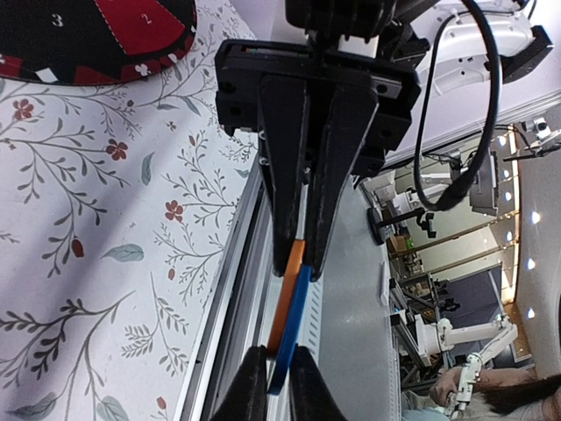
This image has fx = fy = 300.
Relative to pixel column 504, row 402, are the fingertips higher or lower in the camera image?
higher
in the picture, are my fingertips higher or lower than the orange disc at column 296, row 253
lower
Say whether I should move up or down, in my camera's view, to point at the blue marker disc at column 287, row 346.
up
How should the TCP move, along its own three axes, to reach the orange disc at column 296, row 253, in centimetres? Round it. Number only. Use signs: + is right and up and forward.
[+1, +3, +2]
